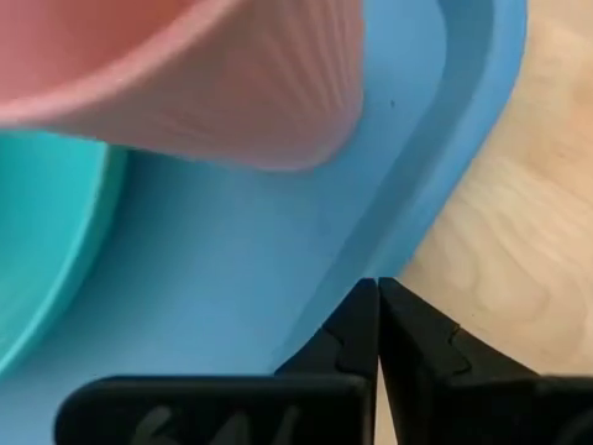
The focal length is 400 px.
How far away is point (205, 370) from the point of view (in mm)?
156

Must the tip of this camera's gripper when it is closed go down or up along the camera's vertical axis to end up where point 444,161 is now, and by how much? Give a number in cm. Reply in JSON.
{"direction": "up", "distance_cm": 3.9}

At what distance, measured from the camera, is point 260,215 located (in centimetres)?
15.4

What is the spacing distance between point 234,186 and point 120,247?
5.6 centimetres

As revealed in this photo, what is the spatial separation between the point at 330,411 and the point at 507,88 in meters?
0.128

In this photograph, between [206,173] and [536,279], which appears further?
[206,173]

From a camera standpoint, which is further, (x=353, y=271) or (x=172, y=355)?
(x=172, y=355)

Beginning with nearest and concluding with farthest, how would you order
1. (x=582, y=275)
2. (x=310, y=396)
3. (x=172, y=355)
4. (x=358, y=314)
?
(x=310, y=396)
(x=358, y=314)
(x=582, y=275)
(x=172, y=355)

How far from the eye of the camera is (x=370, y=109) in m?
0.142

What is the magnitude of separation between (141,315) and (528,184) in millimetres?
153

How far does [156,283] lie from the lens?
0.544 ft

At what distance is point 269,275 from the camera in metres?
0.151

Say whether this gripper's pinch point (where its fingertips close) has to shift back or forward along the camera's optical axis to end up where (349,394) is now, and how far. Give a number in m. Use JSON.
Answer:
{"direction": "back", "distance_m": 0.073}

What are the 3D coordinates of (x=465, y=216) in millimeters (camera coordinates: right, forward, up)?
(58, 132, 2)

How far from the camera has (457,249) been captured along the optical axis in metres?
0.132

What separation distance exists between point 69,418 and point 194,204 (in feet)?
0.422

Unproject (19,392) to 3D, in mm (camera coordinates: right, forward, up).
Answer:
(-118, 181, -73)

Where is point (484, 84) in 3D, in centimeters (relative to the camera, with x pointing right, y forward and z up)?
(6.2, 12.5, 4.5)

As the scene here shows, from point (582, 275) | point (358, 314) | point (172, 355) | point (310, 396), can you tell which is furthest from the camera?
point (172, 355)

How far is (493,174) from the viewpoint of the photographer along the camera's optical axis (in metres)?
0.130

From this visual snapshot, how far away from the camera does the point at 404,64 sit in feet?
0.458

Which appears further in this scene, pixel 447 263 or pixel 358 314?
pixel 447 263

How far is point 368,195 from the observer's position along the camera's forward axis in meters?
0.142

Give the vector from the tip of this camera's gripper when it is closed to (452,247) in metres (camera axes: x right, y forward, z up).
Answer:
(0.032, 0.025, 0.010)

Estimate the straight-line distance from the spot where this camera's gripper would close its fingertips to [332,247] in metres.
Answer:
0.039

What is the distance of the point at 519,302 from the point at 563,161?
0.160ft

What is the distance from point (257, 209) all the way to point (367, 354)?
0.321 ft
